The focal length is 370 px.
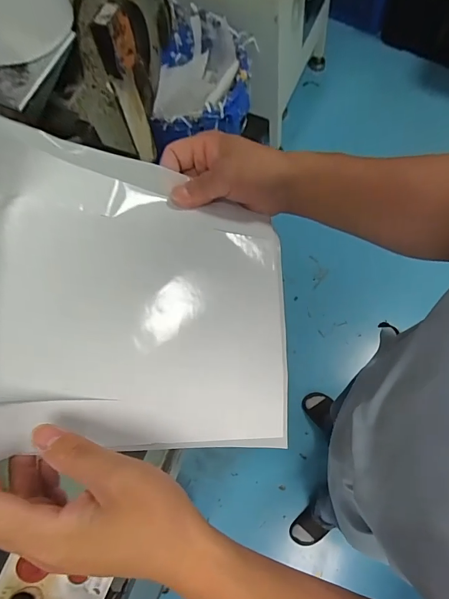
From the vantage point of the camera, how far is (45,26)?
2.173ft

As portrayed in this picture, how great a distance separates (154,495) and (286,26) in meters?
1.796

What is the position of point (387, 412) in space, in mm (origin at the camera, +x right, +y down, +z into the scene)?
(173, 120, 350)

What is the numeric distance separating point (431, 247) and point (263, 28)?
1435 mm

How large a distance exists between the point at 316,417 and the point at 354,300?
0.519 m

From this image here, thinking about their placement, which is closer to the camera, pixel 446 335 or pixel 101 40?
pixel 446 335

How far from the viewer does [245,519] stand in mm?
1132

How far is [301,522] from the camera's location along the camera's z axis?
3.708 feet

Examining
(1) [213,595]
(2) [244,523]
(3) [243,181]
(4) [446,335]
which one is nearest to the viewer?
(1) [213,595]

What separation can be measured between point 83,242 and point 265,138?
5.653 ft

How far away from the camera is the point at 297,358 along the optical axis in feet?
4.867

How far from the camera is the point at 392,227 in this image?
0.415m

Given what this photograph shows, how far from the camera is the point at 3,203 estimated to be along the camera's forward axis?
1.134 ft

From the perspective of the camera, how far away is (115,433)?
27.2 centimetres

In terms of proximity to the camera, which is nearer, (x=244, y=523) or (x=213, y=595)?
(x=213, y=595)

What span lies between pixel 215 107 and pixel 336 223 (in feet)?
3.379

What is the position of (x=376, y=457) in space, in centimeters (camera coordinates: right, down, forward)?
(15.8, 16.3, 33.3)

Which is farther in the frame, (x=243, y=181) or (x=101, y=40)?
(x=101, y=40)

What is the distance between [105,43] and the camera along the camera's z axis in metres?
0.599

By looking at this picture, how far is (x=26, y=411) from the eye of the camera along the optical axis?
0.243 meters

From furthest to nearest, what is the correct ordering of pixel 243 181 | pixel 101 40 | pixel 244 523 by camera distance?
pixel 244 523, pixel 101 40, pixel 243 181

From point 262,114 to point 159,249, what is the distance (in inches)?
64.35

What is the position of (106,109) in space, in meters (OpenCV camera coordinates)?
(-0.187, -0.294, 0.817)
